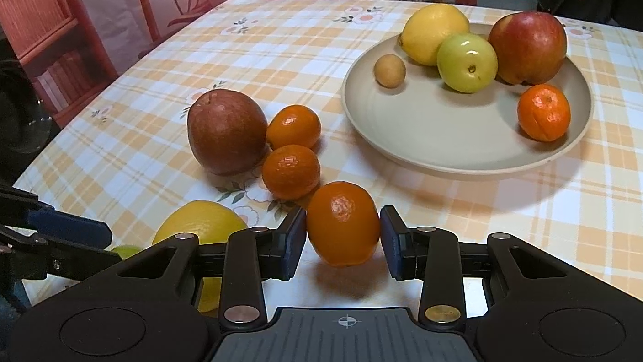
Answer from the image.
Prompt: To get to the orange at (342,219), does the red apple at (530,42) need to travel up or down in the frame?
Response: down

Prompt: I need the orange at (342,219) at the lemon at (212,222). Do I move it left or right in the picture?
Response: left

Prompt: Seen from the wrist camera, is moving the red apple toward the orange at (342,219) a move to the right or to the left?
Response: left

Prompt: To drag the red apple across to the tangerine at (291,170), does it go up or down in the image?
Response: down

Prompt: Horizontal position check: is the tangerine right or left of the red apple in the image?
Response: left

Prompt: The lemon remains still. In the picture, must the red apple travel down or up to get to it?
Response: down

Prompt: Using the orange at (342,219) as the baseline, is the red apple farther from the camera or closer to it?
Response: farther

Prompt: Is the tangerine slimmer than 6.7 cm? Return a boolean.
Response: true

